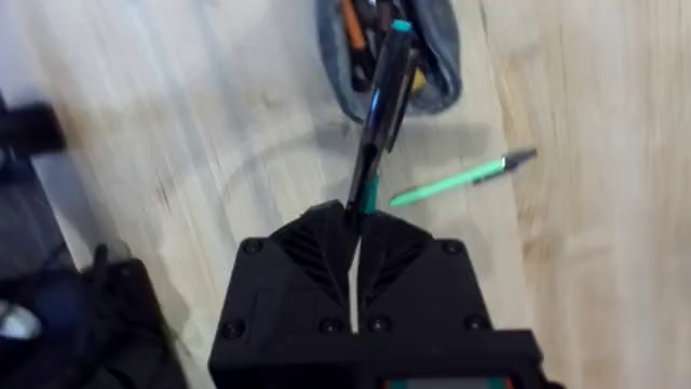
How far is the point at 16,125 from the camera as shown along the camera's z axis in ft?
1.155

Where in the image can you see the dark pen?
[382, 92]

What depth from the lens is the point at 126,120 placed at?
14.72 inches

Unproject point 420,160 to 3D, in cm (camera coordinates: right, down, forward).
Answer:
(6.8, -2.7, 38.1)

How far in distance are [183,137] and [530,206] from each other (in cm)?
34.5

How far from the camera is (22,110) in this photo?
0.364 meters

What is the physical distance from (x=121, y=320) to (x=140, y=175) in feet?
0.487

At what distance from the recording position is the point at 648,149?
379mm

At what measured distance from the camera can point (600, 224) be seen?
1.297 feet

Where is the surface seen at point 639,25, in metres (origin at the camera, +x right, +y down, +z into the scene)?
(0.259, -0.147, 0.353)

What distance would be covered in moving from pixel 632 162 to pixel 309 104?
31.6 centimetres

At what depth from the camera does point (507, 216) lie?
394mm

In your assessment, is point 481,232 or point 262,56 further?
point 481,232

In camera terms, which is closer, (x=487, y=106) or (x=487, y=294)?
(x=487, y=106)

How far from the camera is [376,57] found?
33.1cm

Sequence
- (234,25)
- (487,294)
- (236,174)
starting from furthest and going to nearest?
1. (487,294)
2. (236,174)
3. (234,25)

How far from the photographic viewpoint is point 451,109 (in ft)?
1.215

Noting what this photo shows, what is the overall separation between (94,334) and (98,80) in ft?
0.788
